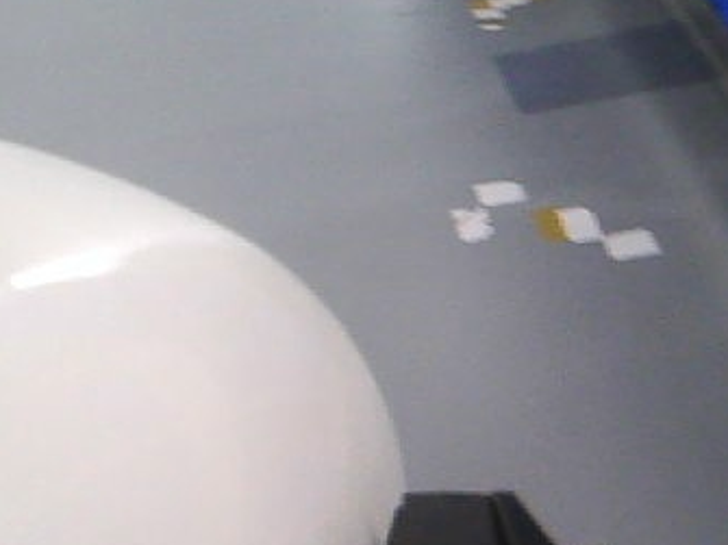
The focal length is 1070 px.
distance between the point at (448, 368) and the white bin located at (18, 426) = 1.37 meters.
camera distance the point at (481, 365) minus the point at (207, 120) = -0.54 meters.
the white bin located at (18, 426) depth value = 0.09 meters.
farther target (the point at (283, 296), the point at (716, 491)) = The point at (716, 491).
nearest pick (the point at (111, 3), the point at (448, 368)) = The point at (448, 368).
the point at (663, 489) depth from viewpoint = 1.24 meters.
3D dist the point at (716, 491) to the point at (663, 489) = 0.06 meters.
